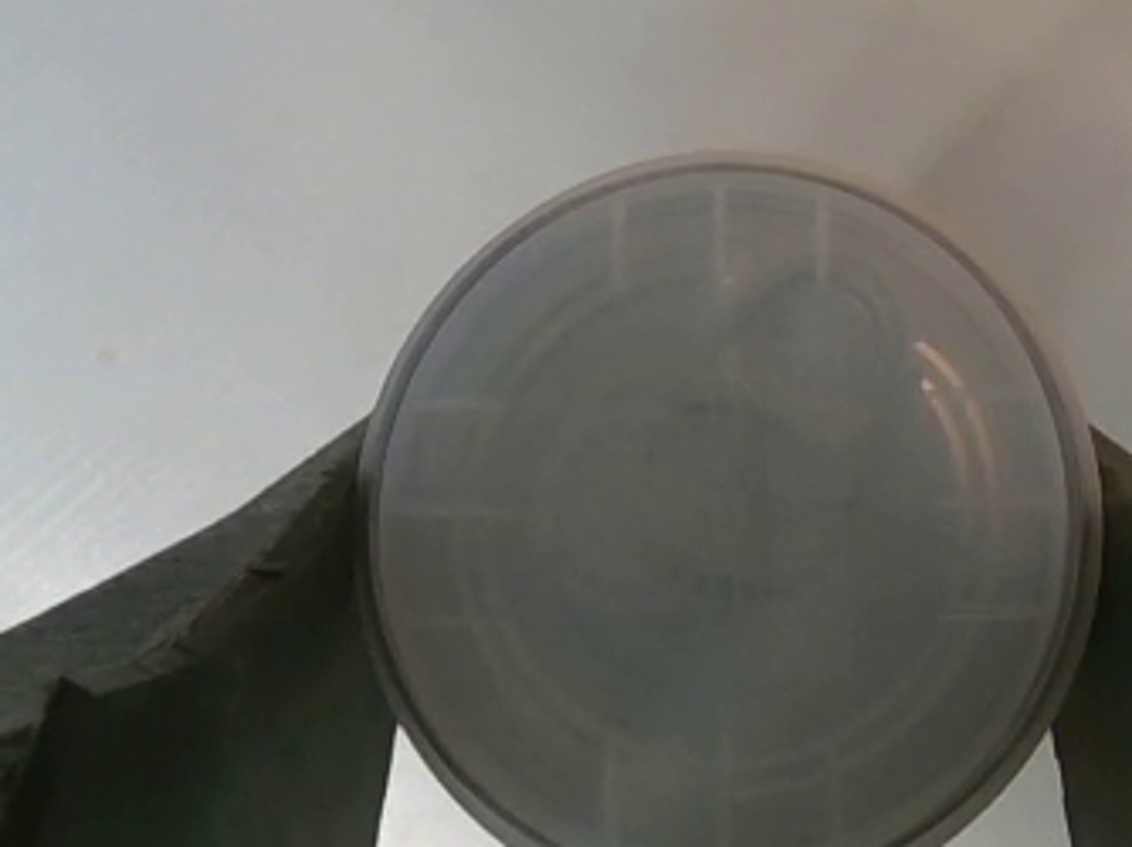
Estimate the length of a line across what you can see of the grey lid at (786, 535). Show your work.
Real span ~ 6.1 cm
Edge pixels: (371, 535), (1086, 535)
Span in the image = 1086 - 371 = 715 px
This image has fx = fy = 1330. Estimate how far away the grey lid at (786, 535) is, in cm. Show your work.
Depth = focal length * real span / span in the image = 1330 * 6.1 / 715 = 11.3 cm
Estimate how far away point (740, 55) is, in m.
0.277
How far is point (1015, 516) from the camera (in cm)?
11.2
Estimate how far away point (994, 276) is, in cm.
11.7
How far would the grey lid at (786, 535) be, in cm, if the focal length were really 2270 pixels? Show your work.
Depth = focal length * real span / span in the image = 2270 * 6.1 / 715 = 19.4 cm
